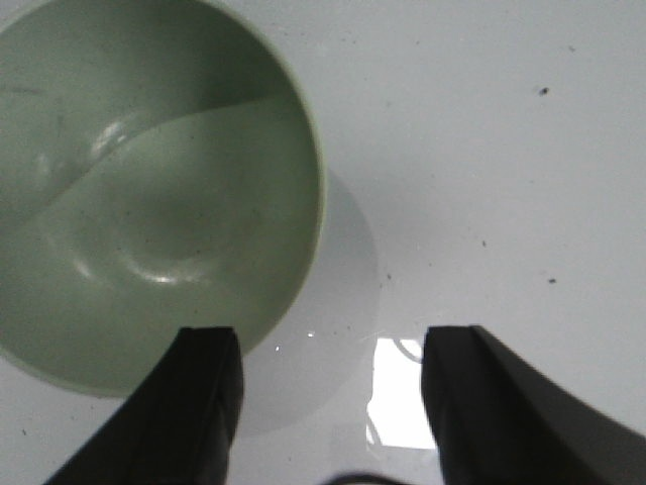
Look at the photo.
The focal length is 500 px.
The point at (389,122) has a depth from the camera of 220 millimetres.
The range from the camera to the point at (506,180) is 219 millimetres.
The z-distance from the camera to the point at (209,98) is 214 millimetres.
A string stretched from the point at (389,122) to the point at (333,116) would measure 25 millimetres.
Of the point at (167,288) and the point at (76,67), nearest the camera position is the point at (76,67).
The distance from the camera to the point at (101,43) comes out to 189 millimetres.
